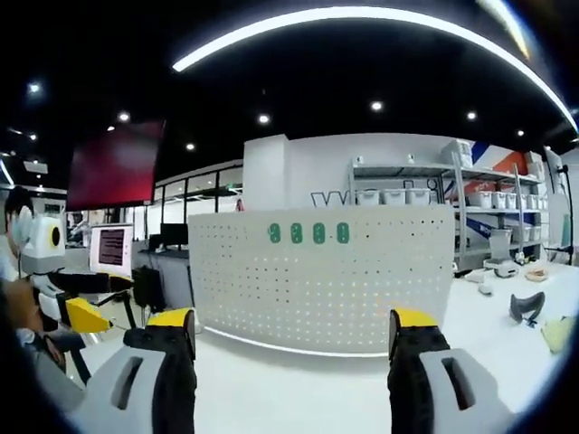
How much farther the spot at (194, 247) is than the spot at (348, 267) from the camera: 13 centimeters.
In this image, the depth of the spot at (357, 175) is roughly 249 centimeters.
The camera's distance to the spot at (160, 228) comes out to 239 centimeters.
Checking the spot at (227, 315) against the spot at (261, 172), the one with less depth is the spot at (227, 315).
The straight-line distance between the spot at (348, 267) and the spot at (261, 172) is 271 centimeters.
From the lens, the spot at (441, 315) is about 32 centimeters away.
